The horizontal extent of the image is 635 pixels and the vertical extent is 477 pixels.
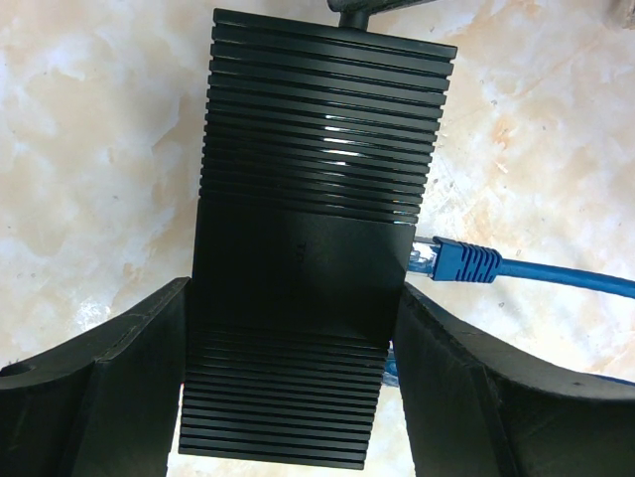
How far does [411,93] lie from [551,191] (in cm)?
15.1

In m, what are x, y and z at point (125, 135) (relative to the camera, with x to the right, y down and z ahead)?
(-0.085, -0.046, 0.184)

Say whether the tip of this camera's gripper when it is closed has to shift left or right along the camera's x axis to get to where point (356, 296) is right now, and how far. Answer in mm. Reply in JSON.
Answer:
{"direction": "right", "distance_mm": 22}

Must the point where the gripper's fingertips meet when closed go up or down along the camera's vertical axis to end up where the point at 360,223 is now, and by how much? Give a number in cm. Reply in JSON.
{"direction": "up", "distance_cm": 2.4}

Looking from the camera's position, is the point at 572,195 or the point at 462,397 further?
the point at 572,195

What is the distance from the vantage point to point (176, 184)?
0.627ft

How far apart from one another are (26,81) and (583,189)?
0.897 feet

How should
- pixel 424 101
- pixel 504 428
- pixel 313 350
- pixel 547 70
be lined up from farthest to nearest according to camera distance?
pixel 547 70, pixel 313 350, pixel 424 101, pixel 504 428

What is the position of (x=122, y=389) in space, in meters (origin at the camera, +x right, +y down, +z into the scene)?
(-0.040, 0.031, 0.084)

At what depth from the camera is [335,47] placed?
109 millimetres

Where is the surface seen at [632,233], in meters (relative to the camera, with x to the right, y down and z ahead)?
(0.171, -0.003, 0.243)

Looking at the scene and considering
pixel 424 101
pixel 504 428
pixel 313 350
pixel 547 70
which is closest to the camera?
pixel 504 428

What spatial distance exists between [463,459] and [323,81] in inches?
3.64

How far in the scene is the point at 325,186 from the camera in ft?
0.393

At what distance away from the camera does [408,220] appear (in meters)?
0.126

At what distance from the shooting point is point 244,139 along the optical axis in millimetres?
114

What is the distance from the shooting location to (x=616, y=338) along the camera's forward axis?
0.252 meters

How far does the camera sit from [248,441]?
14.6 cm

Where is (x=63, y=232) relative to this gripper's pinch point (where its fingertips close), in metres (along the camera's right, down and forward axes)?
(-0.104, -0.022, 0.035)

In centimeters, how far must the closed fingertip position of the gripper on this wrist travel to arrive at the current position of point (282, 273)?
2.3

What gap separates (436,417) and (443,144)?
0.475 ft

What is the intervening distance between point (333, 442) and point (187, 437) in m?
0.051

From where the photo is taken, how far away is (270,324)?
0.133 metres

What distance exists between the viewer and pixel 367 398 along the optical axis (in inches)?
5.70

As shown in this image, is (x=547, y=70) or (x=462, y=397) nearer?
(x=462, y=397)

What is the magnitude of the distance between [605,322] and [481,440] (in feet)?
0.700
